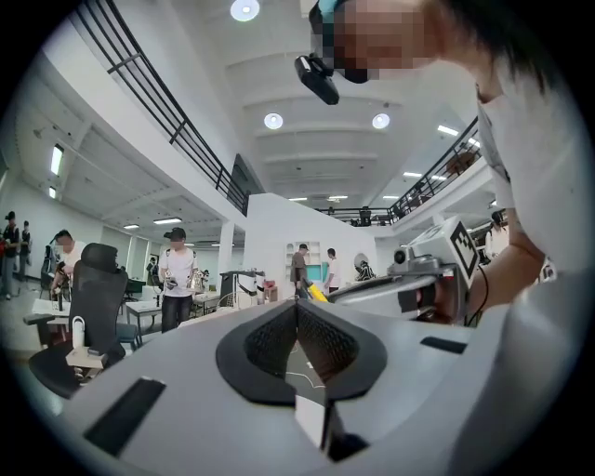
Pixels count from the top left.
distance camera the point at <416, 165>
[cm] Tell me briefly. The depth is 501 cm.
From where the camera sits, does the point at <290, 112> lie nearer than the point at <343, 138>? Yes
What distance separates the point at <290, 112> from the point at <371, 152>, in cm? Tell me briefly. That's roughly 385 cm.
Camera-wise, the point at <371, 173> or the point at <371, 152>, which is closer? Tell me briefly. The point at <371, 152> is closest.
